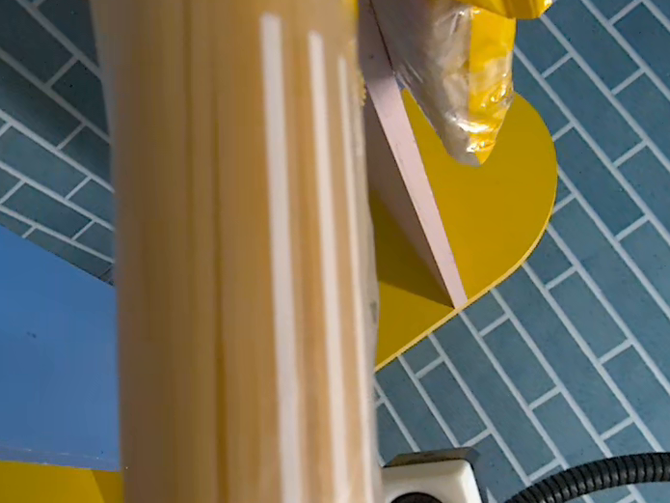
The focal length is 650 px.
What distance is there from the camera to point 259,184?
0.066 metres

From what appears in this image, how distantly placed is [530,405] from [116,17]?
0.714m

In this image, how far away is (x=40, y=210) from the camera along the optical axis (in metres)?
0.683

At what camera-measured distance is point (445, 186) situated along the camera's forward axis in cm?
59.9

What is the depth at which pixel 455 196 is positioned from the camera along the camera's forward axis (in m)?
0.596

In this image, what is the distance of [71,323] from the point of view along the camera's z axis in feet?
1.592

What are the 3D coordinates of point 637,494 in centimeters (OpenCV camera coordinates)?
(30.9, 23.8, 67.5)

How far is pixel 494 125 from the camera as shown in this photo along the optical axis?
0.839 feet

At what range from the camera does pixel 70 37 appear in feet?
1.823

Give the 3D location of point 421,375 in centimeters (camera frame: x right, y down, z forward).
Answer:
(9.6, 13.9, 75.3)

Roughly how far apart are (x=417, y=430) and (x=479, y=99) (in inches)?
21.82

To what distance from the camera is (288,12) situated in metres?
0.069

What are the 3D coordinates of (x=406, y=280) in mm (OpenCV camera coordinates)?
(60, 30, 597)

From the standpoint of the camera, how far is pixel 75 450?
38.7cm
